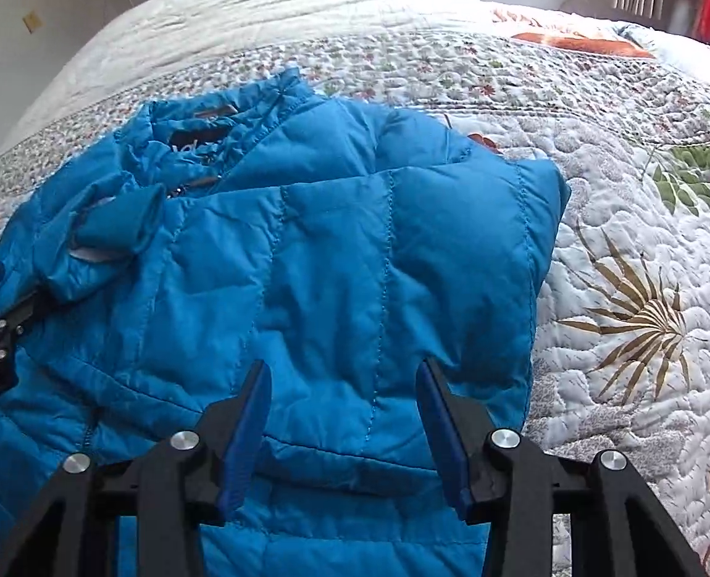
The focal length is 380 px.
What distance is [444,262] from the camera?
0.508ft

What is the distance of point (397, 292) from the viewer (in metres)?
0.16

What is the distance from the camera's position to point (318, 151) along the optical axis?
0.762 ft

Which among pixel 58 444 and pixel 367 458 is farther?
pixel 58 444

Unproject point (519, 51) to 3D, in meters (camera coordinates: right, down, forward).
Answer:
(0.169, -0.236, 0.302)

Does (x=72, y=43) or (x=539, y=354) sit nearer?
(x=539, y=354)

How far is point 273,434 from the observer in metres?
0.15

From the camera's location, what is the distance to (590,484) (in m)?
0.07

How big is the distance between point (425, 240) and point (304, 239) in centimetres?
6.3

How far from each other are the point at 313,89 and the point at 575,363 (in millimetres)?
289

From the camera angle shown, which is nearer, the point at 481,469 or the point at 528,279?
the point at 481,469

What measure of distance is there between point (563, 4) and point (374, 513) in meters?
2.02

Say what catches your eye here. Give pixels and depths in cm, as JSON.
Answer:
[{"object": "folded sleeve", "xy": [115, 232], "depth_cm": 19.1}]

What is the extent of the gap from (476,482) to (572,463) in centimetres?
2.7

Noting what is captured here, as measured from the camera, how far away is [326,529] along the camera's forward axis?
0.13m

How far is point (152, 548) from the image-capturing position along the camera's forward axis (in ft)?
0.15

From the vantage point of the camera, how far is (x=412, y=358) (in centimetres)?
14.8

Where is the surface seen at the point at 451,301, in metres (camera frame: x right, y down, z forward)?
(0.038, 0.005, 0.147)
